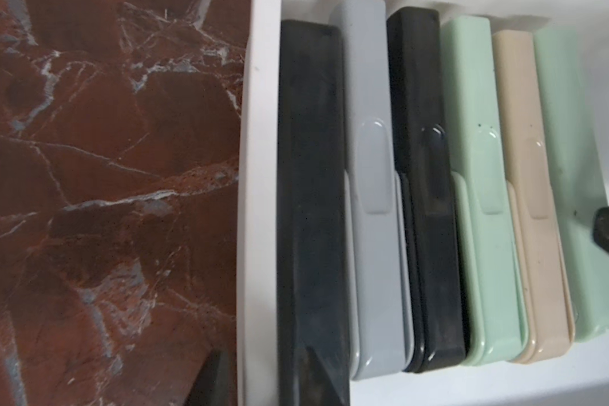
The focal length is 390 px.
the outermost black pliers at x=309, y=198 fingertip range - 5.8cm
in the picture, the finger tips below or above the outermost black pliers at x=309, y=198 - below
